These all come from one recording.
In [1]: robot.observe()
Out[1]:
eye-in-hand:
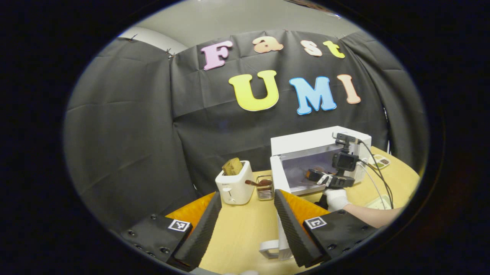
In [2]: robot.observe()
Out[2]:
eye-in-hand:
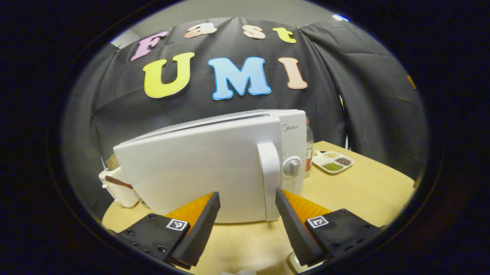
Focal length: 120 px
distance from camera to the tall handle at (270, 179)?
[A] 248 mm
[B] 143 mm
[B] 143 mm
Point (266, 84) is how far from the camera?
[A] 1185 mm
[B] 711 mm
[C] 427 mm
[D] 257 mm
[B] 711 mm
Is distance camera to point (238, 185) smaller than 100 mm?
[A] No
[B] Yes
[A] No
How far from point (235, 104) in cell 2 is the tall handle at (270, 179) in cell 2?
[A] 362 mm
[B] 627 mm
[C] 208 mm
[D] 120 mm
[B] 627 mm
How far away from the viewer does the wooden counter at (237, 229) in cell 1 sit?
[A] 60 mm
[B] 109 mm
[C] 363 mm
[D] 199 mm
[C] 363 mm
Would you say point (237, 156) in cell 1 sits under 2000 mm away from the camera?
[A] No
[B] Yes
[B] Yes
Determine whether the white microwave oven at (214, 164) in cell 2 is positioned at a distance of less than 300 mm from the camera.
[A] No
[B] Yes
[B] Yes
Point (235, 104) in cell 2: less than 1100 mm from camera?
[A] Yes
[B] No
[A] Yes
